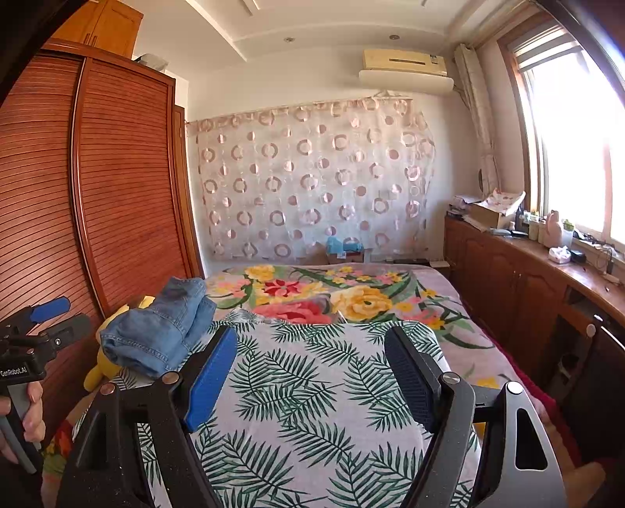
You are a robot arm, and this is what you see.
Q1. Determine whether point [299, 233] or point [465, 364] is closer to the camera.
A) point [465, 364] B) point [299, 233]
A1. A) point [465, 364]

Q2. Range to point [263, 213]?
A) 1.45 metres B) 4.27 metres C) 2.98 metres D) 2.08 metres
A2. D) 2.08 metres

Q3. Calculate the distance from point [299, 233] to point [263, 213].
A) 0.19 metres B) 0.35 metres
A3. B) 0.35 metres

Q4. Which is farther away in this picture, point [285, 361] or point [357, 89]?
A) point [357, 89] B) point [285, 361]
A4. A) point [357, 89]

